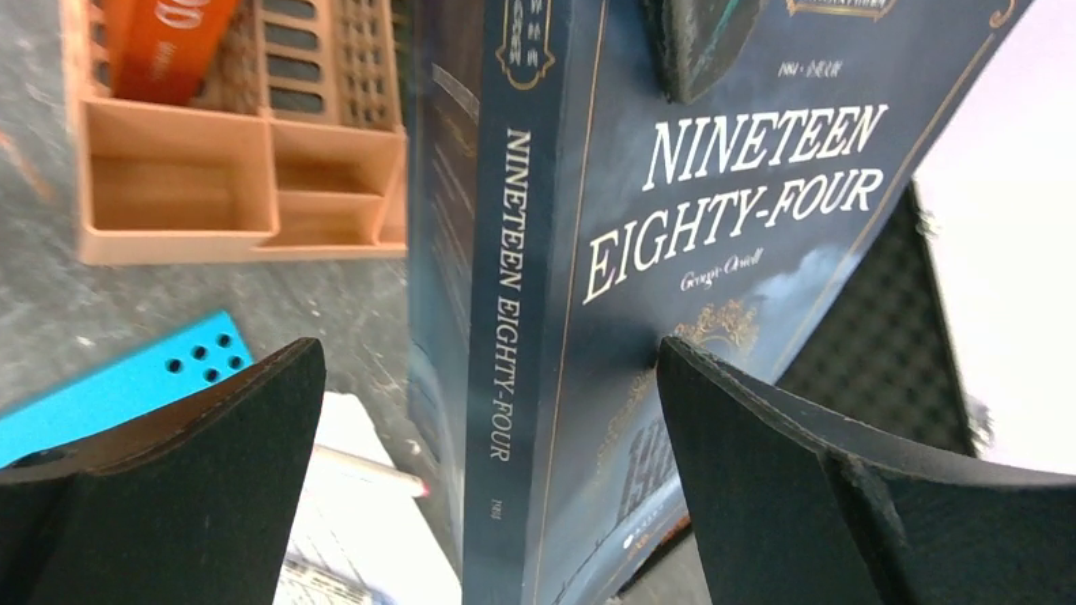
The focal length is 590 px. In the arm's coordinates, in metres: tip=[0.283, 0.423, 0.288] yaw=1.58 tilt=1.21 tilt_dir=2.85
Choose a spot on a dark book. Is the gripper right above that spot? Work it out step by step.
Dark book: pixel (633, 218)
Going straight down, the gripper lands at: (490, 346)
Offset right in the image ~ -0.003 m
Offset up in the image ~ 0.020 m
Image right, in the arm's axes = (cos(yaw), sin(yaw)) = (cos(1.58), sin(1.58)) = (-0.009, 1.000)
Image up, in the arm's axes = (-sin(yaw), cos(yaw)) = (-1.000, -0.009)
Move = offset right * image right + offset up * image up = -0.003 * (-0.009, 1.000) + 0.020 * (-1.000, -0.009) = (-0.020, -0.003) m
New position = tip + move = (0.283, 0.423) + (-0.020, -0.003) = (0.263, 0.420) m
Distance to move = sqrt((-0.020)**2 + (-0.003)**2) = 0.02022 m
Lined up (within 0.02 m)? 0.02022 >= 0.02, so no
